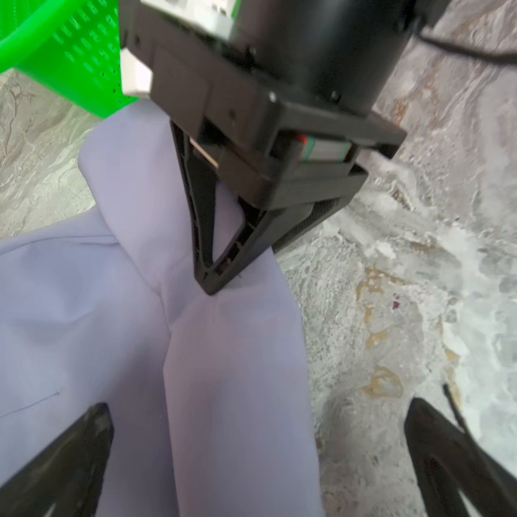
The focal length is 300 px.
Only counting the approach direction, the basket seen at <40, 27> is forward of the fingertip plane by 149 mm.
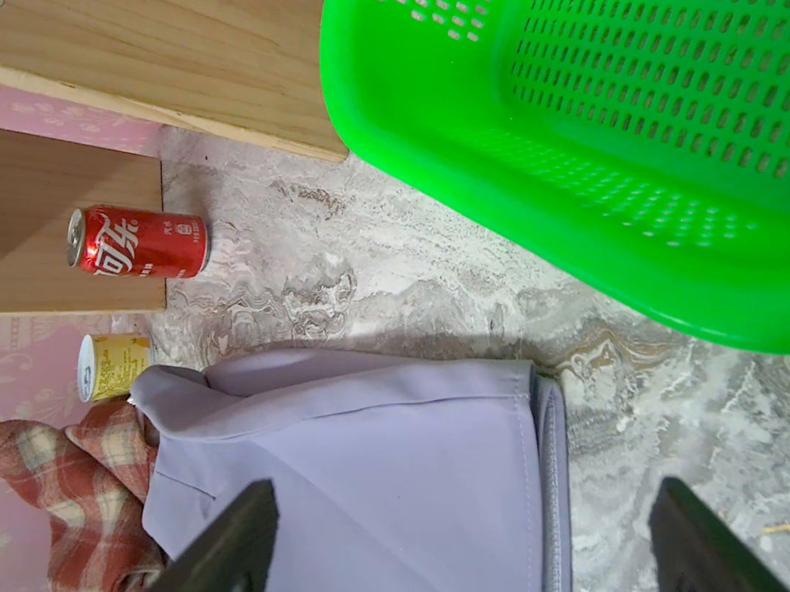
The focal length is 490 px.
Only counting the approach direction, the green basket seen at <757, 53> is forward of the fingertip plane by 142 mm.
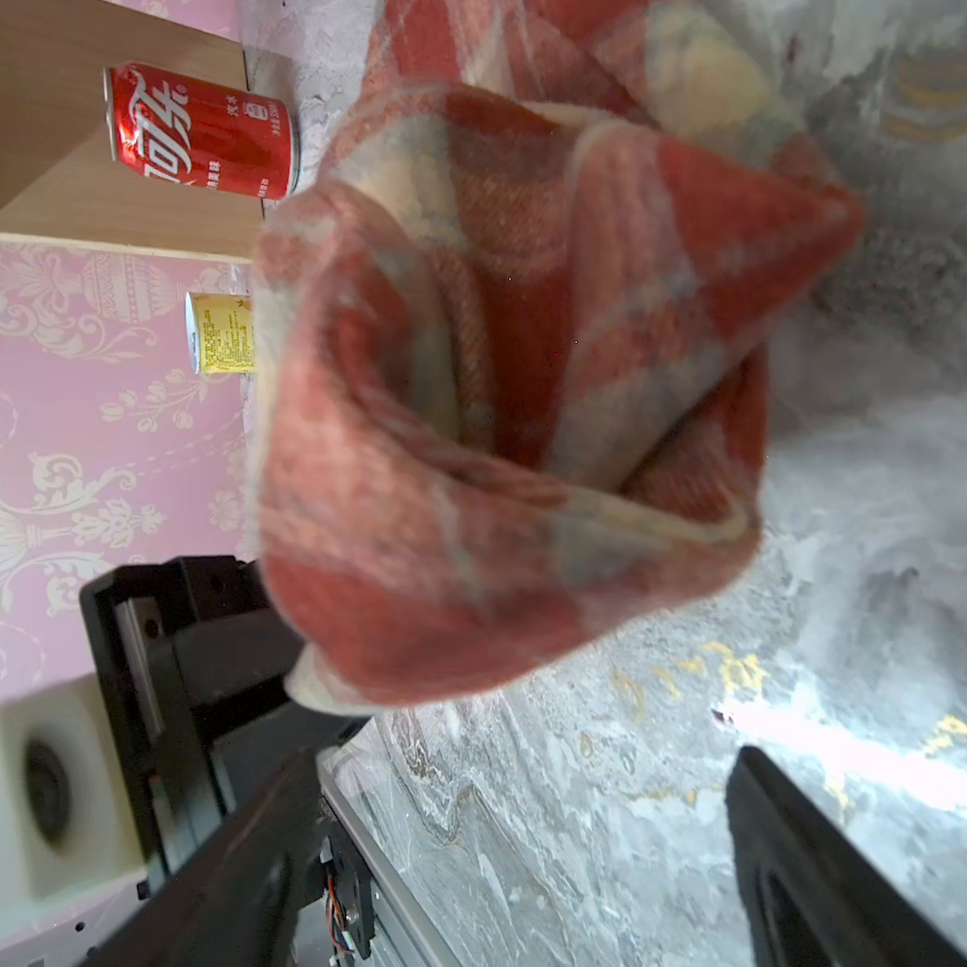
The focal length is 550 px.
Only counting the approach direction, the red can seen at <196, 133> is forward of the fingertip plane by 360 mm.
